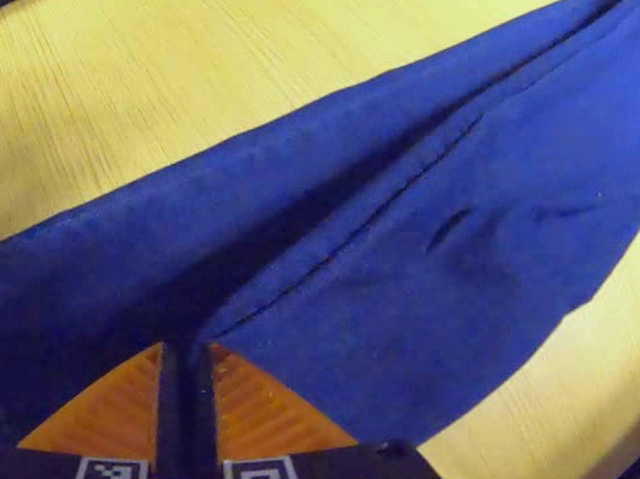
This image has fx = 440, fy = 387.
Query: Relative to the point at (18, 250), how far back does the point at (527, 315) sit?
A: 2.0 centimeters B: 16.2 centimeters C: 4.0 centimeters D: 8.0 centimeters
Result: D
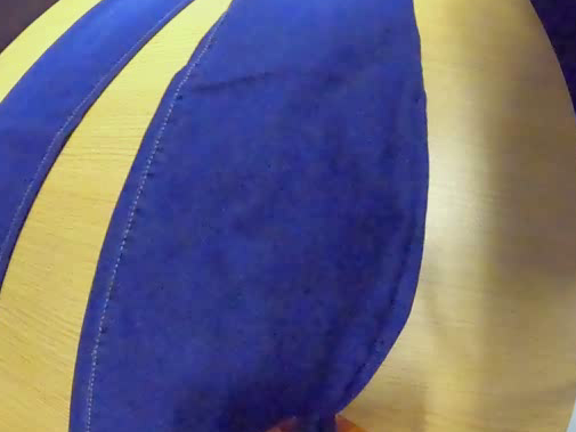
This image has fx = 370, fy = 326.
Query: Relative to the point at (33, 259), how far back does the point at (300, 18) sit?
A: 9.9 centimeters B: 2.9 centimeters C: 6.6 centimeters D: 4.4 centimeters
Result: D
